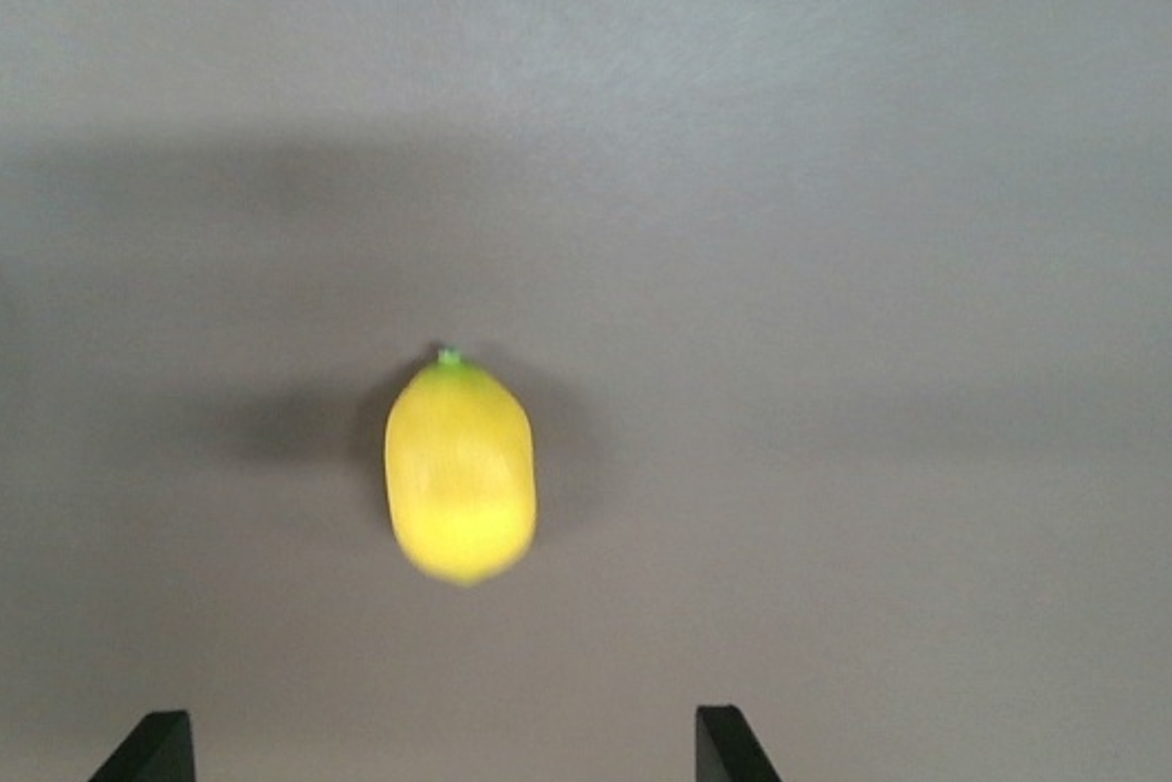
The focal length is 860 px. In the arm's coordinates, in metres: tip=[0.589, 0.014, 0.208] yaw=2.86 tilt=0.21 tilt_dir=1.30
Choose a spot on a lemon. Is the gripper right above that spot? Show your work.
Lemon: at (461, 481)
Going straight down, the gripper lands at: (468, 427)
Error right in the image ≈ -0.003 m
Error up in the image ≈ -0.019 m
Image right, in the arm's axes = (cos(yaw), sin(yaw)) = (cos(2.86), sin(2.86)) = (-0.961, 0.278)
Image up, in the arm's axes = (-sin(yaw), cos(yaw)) = (-0.278, -0.961)
Move = error right * image right + error up * image up = -0.003 * (-0.961, 0.278) + (-0.019) * (-0.278, -0.961) = (0.008, 0.017) m
New position = tip + move = (0.589, 0.014) + (0.008, 0.017) = (0.597, 0.031) m
Distance to move = sqrt(0.008^2 + 0.017^2) = 0.019 m
Lined up (within 0.02 m)? 0.019 < 0.02, so yes
